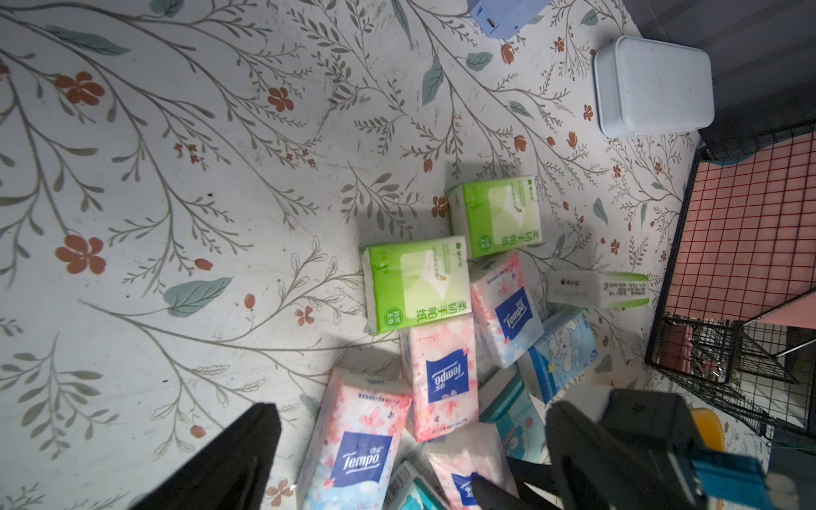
Q: Sorting the pink pocket tissue packet located at 366,402 and the green packet located at 415,275 by pixel row counted from the top, largest first, which ends up first in the list: the pink pocket tissue packet located at 366,402 or the green packet located at 415,275?
A: the pink pocket tissue packet
Q: If a person described the pale blue packet located at 553,362 as being to the left of the pink pocket tissue packet located at 366,402 here, did they get it right?
A: no
Q: When handing tools across in bottom-to-top image order, which of the pink pocket tissue packet located at 366,402 or the green packet located at 415,275 passes over first?
A: the pink pocket tissue packet
Q: Would cropping away the right half of the photo leave the pale blue packet located at 553,362 in it?
A: no
